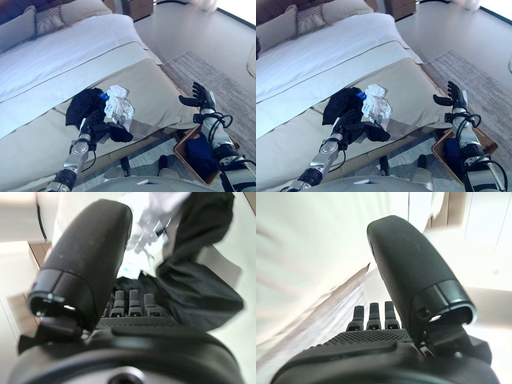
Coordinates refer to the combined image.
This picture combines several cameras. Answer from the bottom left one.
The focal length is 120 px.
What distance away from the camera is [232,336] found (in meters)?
0.30
